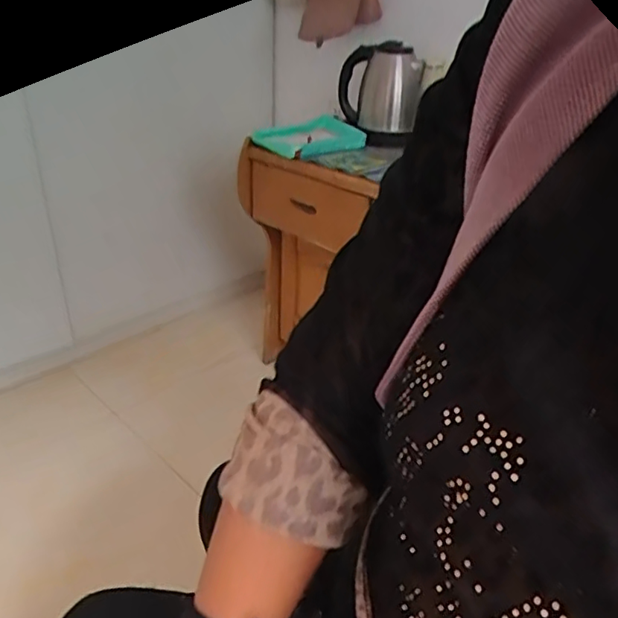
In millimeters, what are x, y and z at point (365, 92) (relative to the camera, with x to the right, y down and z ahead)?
(171, -648, 1703)

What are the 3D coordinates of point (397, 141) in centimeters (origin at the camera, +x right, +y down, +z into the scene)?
(26.7, -50.3, 170.4)

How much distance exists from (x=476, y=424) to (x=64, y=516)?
1.577 m

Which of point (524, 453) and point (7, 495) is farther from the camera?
point (7, 495)

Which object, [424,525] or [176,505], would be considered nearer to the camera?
[424,525]

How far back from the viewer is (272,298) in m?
1.834

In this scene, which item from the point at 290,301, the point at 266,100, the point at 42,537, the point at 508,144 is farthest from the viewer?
the point at 266,100

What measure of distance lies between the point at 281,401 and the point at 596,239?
0.203m

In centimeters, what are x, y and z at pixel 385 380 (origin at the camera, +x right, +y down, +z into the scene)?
(4.0, 3.7, 29.8)

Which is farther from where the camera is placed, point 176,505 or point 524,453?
point 176,505

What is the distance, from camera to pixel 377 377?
0.309m

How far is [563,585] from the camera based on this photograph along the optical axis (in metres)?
0.187

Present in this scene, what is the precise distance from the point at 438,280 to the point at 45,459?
1.548 meters

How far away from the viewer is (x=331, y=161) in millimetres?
1467

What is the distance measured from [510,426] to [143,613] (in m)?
0.411

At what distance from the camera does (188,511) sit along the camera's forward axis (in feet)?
5.743

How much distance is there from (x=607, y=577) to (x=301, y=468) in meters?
0.191

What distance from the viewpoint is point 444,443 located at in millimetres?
225

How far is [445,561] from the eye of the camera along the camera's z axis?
22.9 centimetres

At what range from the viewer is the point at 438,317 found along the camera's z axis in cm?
25.4

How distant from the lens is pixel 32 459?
60.10 inches

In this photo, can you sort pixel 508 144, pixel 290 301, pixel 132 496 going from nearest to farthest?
pixel 508 144 → pixel 132 496 → pixel 290 301

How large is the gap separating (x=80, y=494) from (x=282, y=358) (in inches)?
56.09
